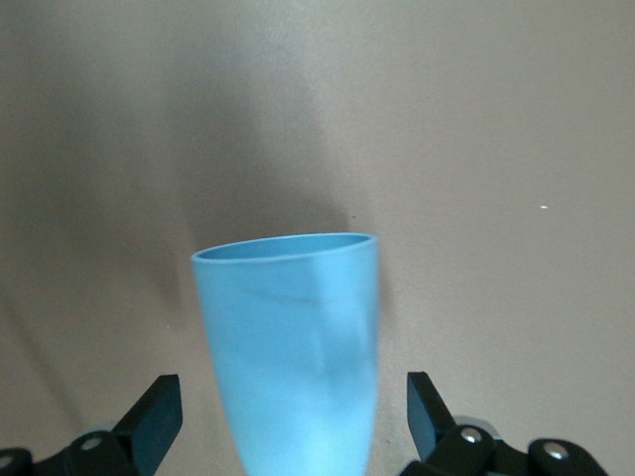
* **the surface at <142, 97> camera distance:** 19.7 cm.
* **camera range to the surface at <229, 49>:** 19.9 cm.
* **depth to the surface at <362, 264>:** 17.5 cm.
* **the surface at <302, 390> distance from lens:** 15.6 cm.
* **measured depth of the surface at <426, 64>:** 20.5 cm.
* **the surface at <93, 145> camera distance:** 19.5 cm.
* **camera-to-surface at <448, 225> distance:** 20.6 cm.
